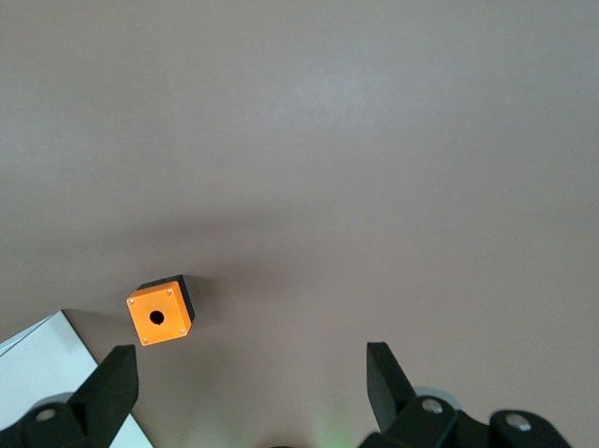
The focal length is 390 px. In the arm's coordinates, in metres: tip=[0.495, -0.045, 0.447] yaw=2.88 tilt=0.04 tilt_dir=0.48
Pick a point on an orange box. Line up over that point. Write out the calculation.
Orange box: pixel (160, 306)
Going straight down, the gripper lands at: (277, 204)
Gap right in the picture ≈ -0.172 m
Gap up in the picture ≈ -0.141 m
Picture right, in the arm's axes = (cos(yaw), sin(yaw)) = (cos(2.88), sin(2.88)) = (-0.966, 0.259)
Picture up, in the arm's axes = (-sin(yaw), cos(yaw)) = (-0.259, -0.966)
Move = gap right · picture right + gap up · picture up = -0.172 · (-0.966, 0.259) + (-0.141) · (-0.259, -0.966) = (0.203, 0.092) m
Goal = tip + move = (0.495, -0.045) + (0.203, 0.092) = (0.698, 0.047) m
Length of the move = √(0.203² + 0.092²) = 0.223 m
Lined up before moving (within 0.02 m)? 0.223 ≥ 0.02, so no
